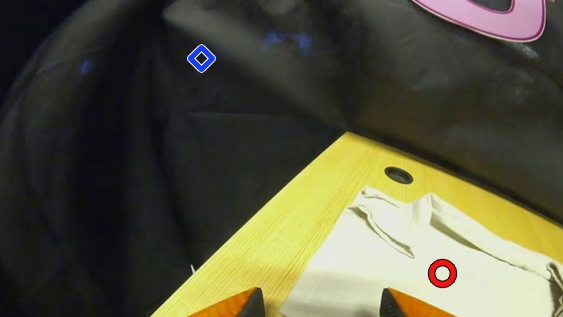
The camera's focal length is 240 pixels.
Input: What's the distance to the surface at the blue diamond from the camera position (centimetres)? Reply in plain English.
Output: Its depth is about 41.8 centimetres.
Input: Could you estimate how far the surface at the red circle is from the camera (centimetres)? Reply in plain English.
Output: 17.2 centimetres, roughly.
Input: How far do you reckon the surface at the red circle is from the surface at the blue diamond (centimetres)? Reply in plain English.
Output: ~55.9 centimetres
